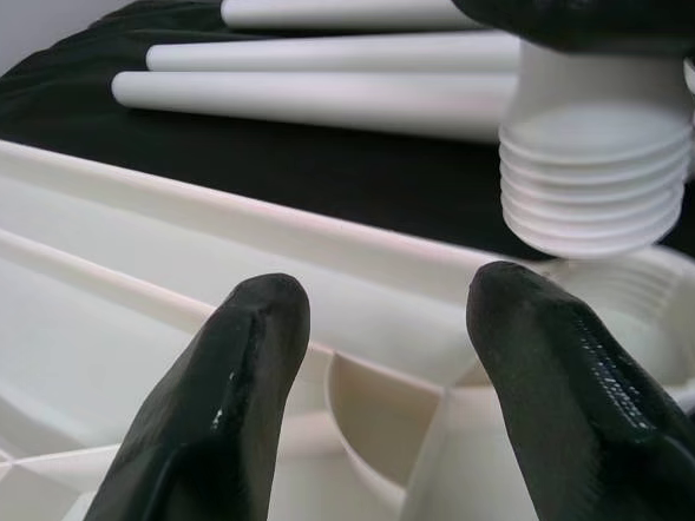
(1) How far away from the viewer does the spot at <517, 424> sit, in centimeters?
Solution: 8.2 centimeters
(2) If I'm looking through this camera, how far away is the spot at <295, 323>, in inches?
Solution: 3.7 inches
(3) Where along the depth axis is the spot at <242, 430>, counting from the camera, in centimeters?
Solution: 6.1 centimeters
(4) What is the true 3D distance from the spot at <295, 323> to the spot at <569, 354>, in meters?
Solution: 0.049 meters
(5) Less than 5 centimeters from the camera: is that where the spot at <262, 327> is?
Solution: nope
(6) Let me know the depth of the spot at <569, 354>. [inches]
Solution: 2.6 inches
